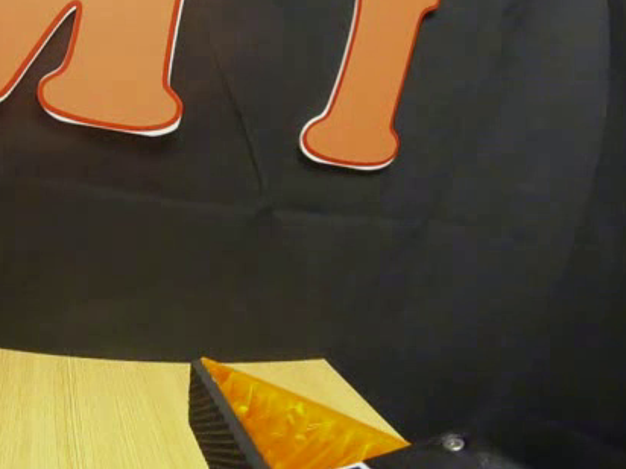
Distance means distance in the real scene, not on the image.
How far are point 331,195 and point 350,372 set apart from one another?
39.1 centimetres

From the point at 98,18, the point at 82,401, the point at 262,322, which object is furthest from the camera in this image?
the point at 262,322

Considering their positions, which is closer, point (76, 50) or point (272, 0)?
point (76, 50)

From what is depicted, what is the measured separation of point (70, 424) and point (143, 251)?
0.821 ft

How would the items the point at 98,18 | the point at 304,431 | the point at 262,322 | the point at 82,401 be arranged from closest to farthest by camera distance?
the point at 304,431 < the point at 98,18 < the point at 82,401 < the point at 262,322

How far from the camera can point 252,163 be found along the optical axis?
1.751 ft

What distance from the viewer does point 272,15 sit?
46.8cm

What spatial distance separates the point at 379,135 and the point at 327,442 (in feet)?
1.734

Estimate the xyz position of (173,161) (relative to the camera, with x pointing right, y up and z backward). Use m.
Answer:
(-0.144, 0.086, -0.489)

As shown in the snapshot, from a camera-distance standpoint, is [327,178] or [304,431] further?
[327,178]

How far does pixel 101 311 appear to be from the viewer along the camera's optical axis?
0.561 m

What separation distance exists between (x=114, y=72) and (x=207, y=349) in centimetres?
45.0

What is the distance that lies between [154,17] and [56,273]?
0.342 meters

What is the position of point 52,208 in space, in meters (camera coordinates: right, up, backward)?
(-0.269, 0.027, -0.456)

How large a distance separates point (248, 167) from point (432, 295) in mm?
435

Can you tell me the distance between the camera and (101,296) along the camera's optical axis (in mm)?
547

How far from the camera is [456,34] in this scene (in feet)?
1.988

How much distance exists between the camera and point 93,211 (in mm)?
479

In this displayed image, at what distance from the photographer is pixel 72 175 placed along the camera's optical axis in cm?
44.6

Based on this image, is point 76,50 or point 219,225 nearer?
point 76,50

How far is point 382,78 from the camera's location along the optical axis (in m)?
0.568

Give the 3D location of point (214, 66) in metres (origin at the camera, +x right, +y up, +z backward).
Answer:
(-0.091, 0.191, -0.460)

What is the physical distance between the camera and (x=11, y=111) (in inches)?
15.10
